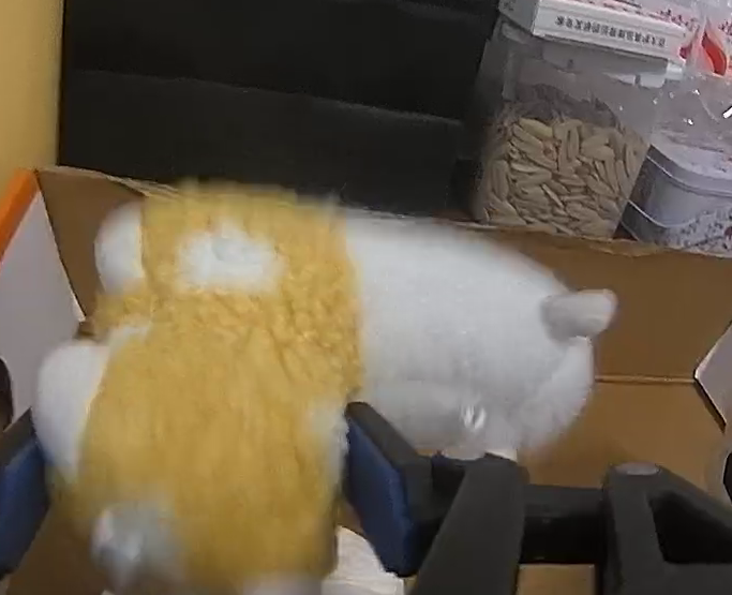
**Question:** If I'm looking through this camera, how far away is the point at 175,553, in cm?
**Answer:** About 11.5 centimeters from the camera.

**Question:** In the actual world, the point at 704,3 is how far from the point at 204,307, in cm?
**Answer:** About 51.8 centimeters.

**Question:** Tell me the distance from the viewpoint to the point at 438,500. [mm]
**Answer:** Roughly 108 millimeters from the viewpoint.

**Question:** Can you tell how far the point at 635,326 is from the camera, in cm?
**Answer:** Its depth is about 35.0 centimeters.

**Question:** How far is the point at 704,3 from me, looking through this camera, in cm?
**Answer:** Approximately 52.0 centimeters.

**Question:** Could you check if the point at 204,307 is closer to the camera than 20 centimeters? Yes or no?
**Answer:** yes

